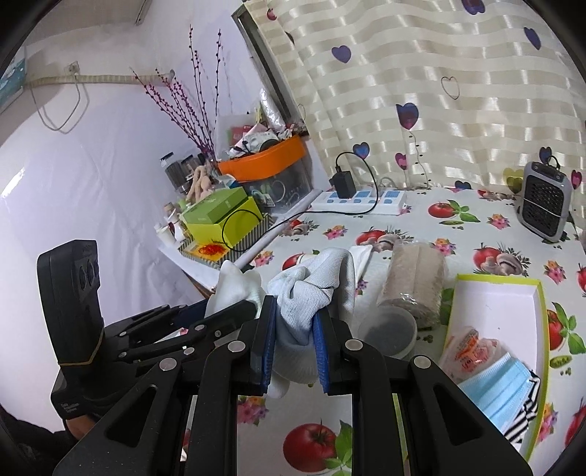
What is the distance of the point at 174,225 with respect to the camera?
874 mm

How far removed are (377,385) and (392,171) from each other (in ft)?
2.005

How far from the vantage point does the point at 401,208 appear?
47.8cm

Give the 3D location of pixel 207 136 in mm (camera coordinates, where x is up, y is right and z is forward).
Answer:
(462, -356, 828)

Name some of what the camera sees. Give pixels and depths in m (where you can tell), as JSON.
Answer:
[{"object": "beige rolled towel", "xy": [411, 278], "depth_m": 0.250}, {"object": "sock", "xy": [300, 297], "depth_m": 0.107}, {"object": "small heater", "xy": [545, 201]}, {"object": "green-rimmed tray", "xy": [534, 293]}, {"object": "blue face mask", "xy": [502, 388]}, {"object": "lidded cup", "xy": [388, 329], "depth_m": 0.219}]

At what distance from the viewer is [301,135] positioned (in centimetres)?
67.0

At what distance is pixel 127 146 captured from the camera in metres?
0.819

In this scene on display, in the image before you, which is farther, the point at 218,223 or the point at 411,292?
the point at 218,223

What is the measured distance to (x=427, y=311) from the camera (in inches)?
8.62

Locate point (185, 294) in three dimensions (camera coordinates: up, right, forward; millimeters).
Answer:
(-282, -616, 1182)

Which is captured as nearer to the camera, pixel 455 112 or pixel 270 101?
pixel 455 112

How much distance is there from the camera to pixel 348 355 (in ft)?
0.240

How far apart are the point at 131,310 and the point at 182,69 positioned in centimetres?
128.8

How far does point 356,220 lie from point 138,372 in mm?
516

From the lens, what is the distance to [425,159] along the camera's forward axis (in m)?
0.456

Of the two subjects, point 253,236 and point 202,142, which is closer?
point 253,236

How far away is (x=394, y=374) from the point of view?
2.56 inches

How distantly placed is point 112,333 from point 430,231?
20.00 inches
